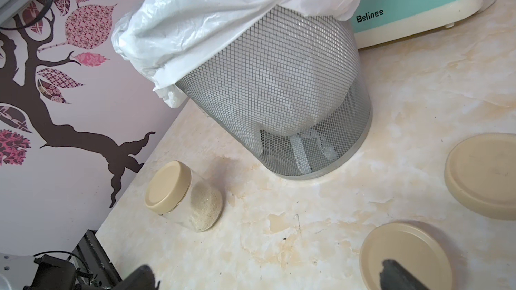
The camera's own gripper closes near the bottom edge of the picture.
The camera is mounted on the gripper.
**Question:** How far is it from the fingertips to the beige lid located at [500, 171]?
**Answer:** 26.9 cm

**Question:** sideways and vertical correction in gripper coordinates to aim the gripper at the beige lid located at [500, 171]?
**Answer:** 23.0 cm right / 3.8 cm down

